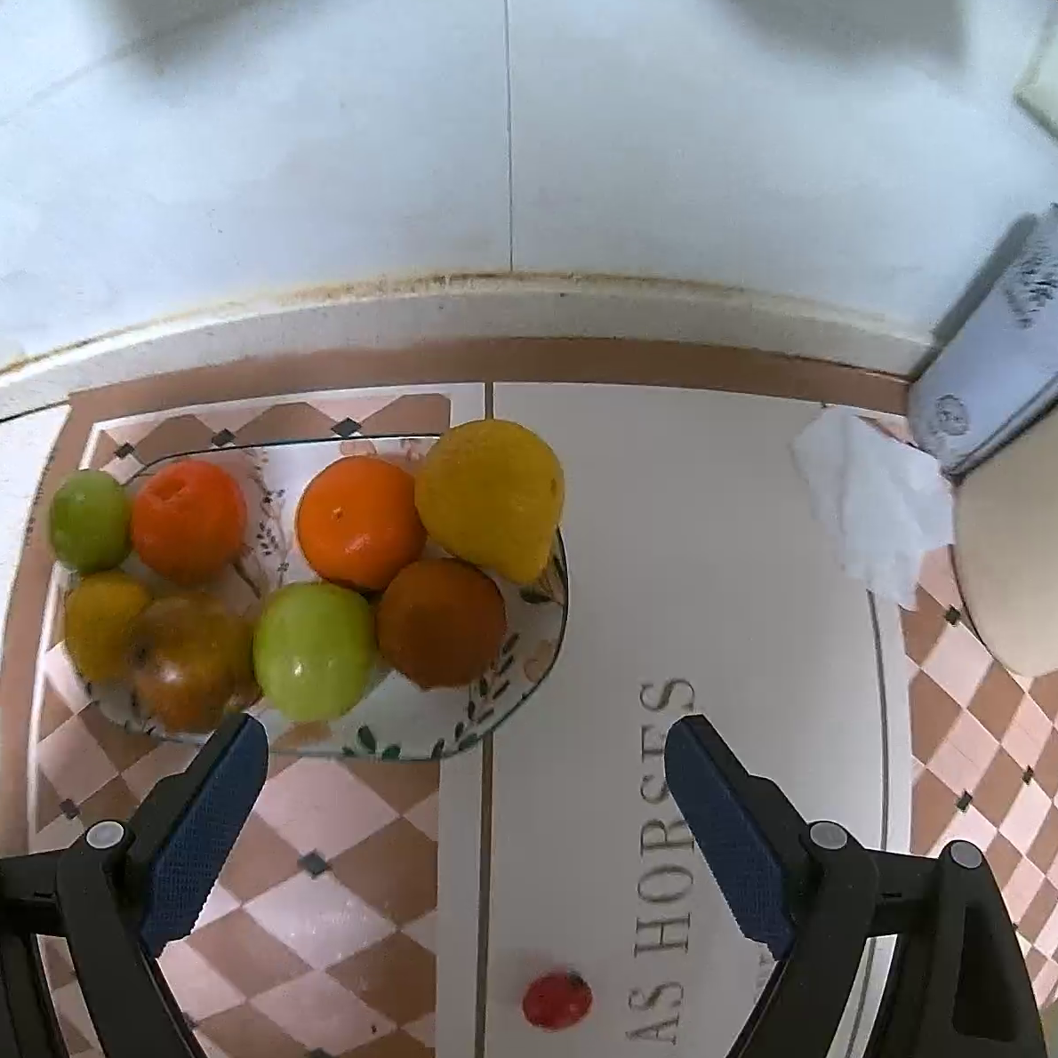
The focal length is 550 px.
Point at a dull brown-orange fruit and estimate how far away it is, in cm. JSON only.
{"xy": [441, 622], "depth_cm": 21.0}
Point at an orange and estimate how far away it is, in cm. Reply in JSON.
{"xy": [361, 523], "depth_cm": 23.0}
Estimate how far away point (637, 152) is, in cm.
19.6
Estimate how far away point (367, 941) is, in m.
0.22
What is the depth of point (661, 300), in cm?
28.2
